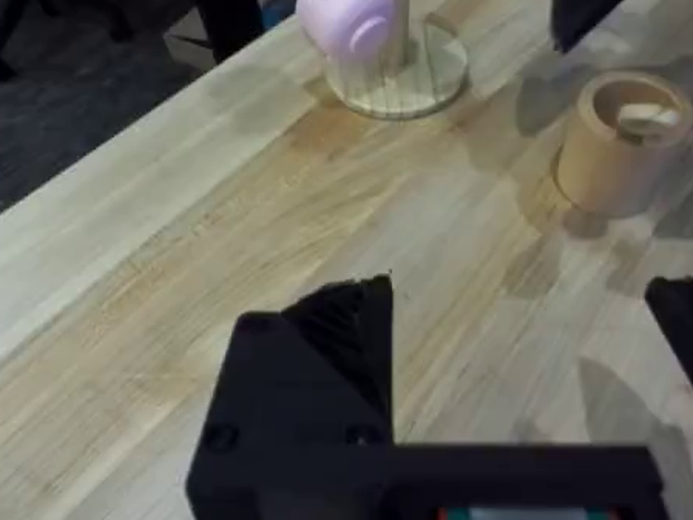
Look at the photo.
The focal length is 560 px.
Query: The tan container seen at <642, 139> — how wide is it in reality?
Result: 2.2 inches
